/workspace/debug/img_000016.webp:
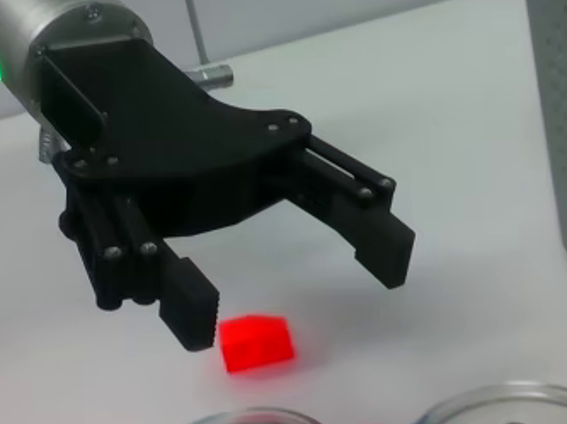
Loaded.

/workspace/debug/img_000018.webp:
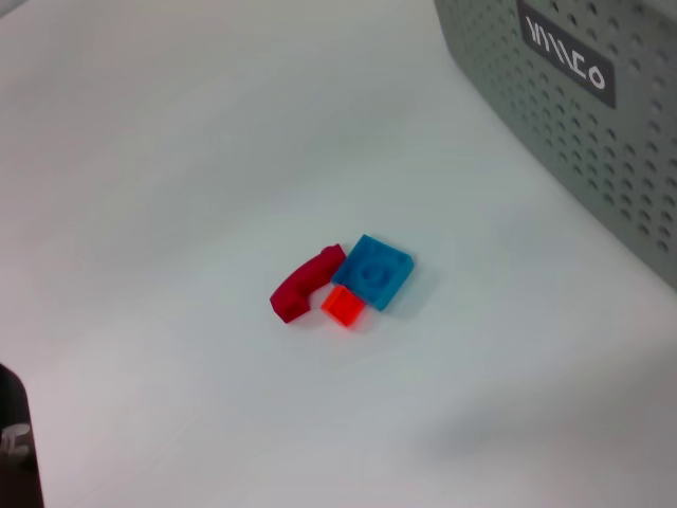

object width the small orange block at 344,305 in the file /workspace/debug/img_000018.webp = 1.9 centimetres
